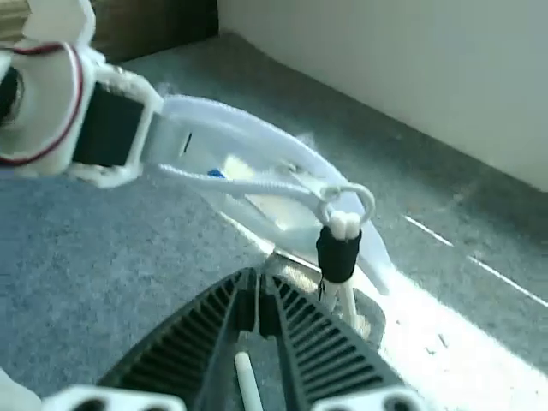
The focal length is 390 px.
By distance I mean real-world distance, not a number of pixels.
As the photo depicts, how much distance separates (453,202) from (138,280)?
333 mm

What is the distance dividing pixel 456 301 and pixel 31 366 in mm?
345

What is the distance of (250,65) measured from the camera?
0.62 m

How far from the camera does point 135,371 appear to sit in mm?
82

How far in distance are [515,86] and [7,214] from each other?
0.53 metres

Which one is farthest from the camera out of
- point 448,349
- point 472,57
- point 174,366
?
point 472,57

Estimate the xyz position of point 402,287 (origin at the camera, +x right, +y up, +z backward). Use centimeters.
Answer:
(10.6, -7.3, -34.8)

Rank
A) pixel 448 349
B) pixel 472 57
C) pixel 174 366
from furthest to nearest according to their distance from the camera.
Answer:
pixel 472 57
pixel 448 349
pixel 174 366

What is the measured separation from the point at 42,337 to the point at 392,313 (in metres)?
0.28

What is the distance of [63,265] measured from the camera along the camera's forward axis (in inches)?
13.61

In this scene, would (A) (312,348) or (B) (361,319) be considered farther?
(B) (361,319)

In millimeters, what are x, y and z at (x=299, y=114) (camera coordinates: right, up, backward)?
(19, 126, -533)

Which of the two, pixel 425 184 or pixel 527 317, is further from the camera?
pixel 425 184

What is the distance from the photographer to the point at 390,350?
0.31 metres

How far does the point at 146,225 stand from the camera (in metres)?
0.38

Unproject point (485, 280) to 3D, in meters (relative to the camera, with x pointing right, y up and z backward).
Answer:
(0.184, -0.069, -0.358)

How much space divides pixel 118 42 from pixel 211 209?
362mm

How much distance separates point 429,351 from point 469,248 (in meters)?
0.12

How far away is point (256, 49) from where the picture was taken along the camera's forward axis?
25.97 inches

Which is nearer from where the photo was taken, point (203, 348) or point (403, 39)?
point (203, 348)

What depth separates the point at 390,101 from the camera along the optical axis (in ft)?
1.69

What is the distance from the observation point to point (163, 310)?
1.051ft

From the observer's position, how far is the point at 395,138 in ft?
1.65
